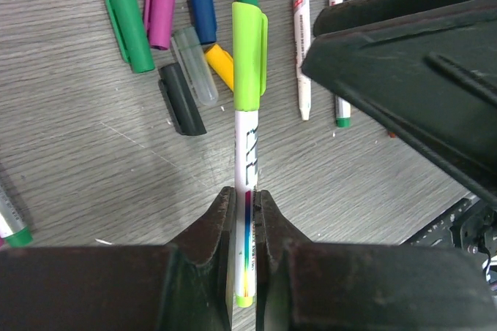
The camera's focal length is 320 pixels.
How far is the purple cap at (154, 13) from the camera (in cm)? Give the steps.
Physical size ~ 1.5 cm
Edge pixels: (143, 12), (173, 15)
Size in the image = sqrt((173 - 143)**2 + (15 - 12)**2) = 30 px
Depth = focal length * physical size / size in the image = 320 * 1.5 / 30 = 16.0 cm
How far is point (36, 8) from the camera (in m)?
0.143
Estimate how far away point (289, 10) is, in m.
0.210
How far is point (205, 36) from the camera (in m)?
0.175
